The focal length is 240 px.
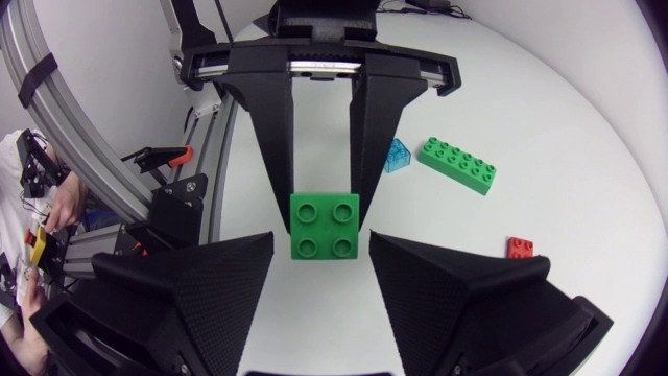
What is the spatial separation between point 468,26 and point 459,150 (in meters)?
0.729

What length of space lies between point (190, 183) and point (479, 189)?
0.335 meters

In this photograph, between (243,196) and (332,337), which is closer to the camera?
(332,337)

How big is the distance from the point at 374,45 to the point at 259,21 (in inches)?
49.35

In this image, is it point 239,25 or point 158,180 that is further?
point 239,25

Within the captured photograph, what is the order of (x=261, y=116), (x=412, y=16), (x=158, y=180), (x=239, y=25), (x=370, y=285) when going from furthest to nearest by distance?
1. (x=239, y=25)
2. (x=412, y=16)
3. (x=158, y=180)
4. (x=370, y=285)
5. (x=261, y=116)

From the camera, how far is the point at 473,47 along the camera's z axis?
1.607 feet

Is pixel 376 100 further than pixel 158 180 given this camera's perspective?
No

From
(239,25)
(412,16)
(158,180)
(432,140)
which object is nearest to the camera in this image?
(432,140)

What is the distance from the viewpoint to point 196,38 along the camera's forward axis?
29.7 centimetres

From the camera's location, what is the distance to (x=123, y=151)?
102.5 cm

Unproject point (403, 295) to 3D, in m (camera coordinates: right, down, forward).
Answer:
(0.027, 0.042, 0.072)

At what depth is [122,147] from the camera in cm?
101.7

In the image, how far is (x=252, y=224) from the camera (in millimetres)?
262

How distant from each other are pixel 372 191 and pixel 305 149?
22.3 cm

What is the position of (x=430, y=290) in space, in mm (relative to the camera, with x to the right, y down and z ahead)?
(29, 32, 56)

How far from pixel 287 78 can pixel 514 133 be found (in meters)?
0.357

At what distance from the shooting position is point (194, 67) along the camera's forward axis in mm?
109

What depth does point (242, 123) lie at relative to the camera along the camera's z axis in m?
0.398

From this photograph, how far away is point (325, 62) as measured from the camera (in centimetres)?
11.5

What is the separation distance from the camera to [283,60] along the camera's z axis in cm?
10.0

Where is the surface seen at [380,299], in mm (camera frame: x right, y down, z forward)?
(49, 110, 188)

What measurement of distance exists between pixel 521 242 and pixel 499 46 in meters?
0.653
